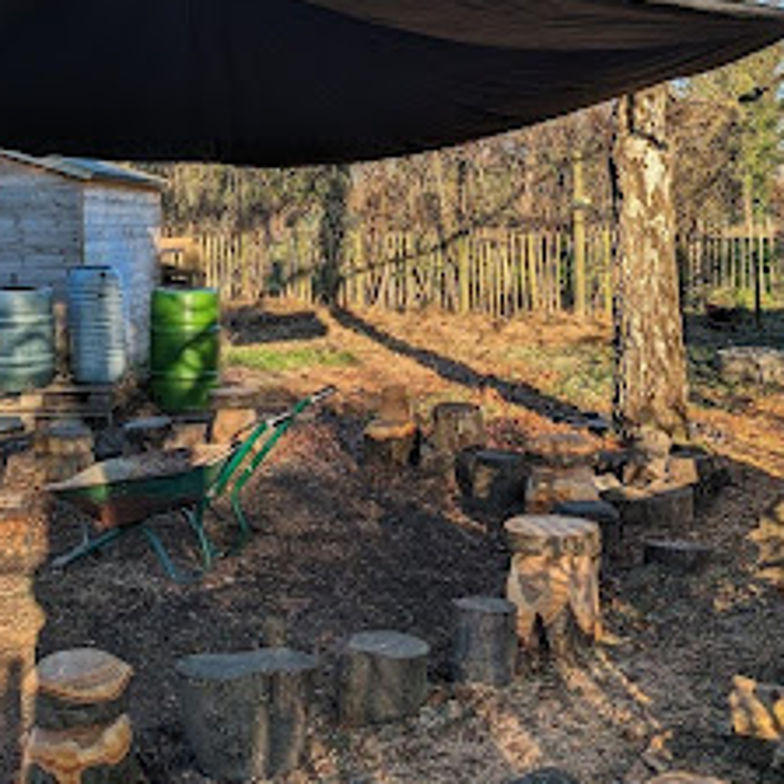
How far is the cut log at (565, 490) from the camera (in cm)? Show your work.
Endpoints: (524, 489), (599, 489)
True size: about 34.7 cm
Apparent size = 599 - 524 = 75 px
Focal length: about 1230 px
Distance from the camera = focal length * true size / apparent size = 1230 * 34.7 / 75 = 569.1 cm
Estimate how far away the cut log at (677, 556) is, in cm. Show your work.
Endpoints: (642, 548), (711, 562)
True size: about 29.8 cm
Apparent size = sqrt((711 - 642)^2 + (562 - 548)^2) = 70 px
Distance from the camera = focal length * true size / apparent size = 1230 * 29.8 / 70 = 523.6 cm
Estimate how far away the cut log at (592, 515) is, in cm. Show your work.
Endpoints: (557, 502), (614, 559)
True size: about 35.6 cm
Apparent size = sqrt((614 - 557)^2 + (559 - 502)^2) = 81 px
Distance from the camera = focal length * true size / apparent size = 1230 * 35.6 / 81 = 540.6 cm
